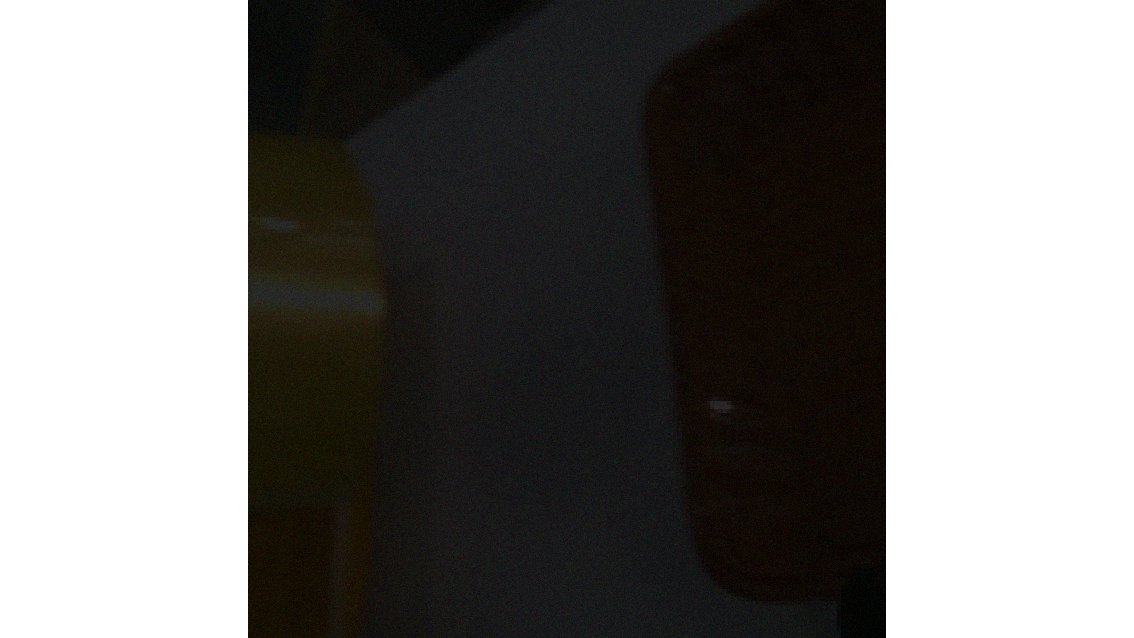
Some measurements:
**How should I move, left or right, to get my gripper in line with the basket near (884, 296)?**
Right.

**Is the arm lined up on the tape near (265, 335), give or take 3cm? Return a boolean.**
False

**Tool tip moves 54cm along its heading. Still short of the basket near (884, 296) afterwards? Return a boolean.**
False

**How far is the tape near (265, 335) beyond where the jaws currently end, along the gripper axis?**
Around 8.8cm.

